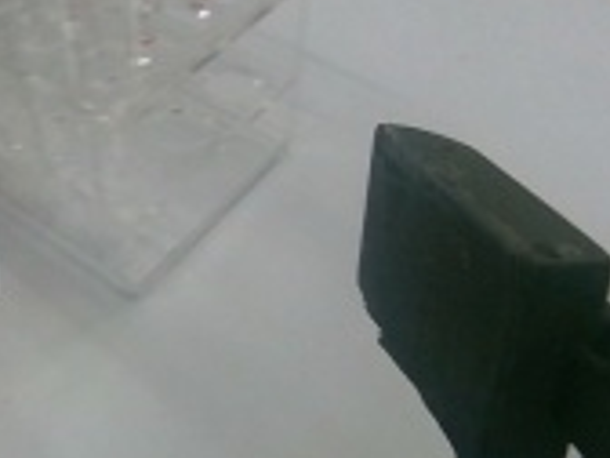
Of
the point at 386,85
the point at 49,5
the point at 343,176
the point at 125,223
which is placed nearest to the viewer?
the point at 49,5

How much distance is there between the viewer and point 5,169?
24.6cm

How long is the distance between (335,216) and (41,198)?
9.4cm

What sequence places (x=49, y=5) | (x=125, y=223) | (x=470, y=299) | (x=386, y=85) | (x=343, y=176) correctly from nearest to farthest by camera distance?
(x=470, y=299) < (x=49, y=5) < (x=125, y=223) < (x=343, y=176) < (x=386, y=85)

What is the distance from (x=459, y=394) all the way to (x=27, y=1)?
0.533 ft

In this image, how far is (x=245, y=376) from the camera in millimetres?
218

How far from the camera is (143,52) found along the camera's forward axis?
0.626 ft

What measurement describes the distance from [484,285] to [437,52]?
241 millimetres

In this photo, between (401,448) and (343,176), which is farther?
(343,176)

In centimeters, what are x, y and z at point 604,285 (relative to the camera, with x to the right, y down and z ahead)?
(2.7, 0.5, 8.3)

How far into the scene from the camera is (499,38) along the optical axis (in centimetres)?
32.3

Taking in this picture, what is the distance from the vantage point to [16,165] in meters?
0.241

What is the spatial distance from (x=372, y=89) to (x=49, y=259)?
0.134 meters

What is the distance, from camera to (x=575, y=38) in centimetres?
32.6

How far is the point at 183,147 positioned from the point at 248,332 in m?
0.056

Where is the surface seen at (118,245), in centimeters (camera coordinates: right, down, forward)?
(-5.6, 0.5, 23.4)

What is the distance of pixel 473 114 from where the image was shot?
0.965 ft

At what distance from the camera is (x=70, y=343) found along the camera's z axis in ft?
0.709

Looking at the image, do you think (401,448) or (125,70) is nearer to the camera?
(125,70)

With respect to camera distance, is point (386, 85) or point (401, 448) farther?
point (386, 85)

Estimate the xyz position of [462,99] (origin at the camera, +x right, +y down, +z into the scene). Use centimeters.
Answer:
(5.4, -4.6, 29.8)

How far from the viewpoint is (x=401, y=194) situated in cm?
10.1
